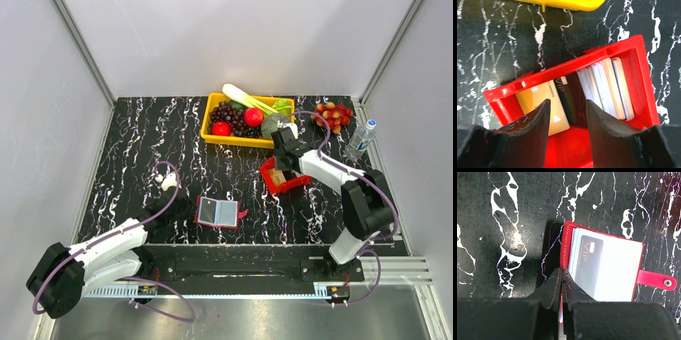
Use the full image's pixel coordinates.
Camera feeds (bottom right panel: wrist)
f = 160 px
The distance from the camera to the black VIP card at (585, 262) is 7 inches.
Of point (629, 195) and point (567, 242), the more remote from the camera is point (629, 195).
From the camera's viewpoint, the closer of point (568, 261) and point (592, 214) is point (568, 261).
The distance from the camera to point (534, 263) is 7 inches.
Point (585, 185) is at a depth of 7 inches.
The distance of point (585, 185) from the black VIP card at (585, 262) is about 4 inches.
The camera is separated from point (551, 245) by 7 inches.
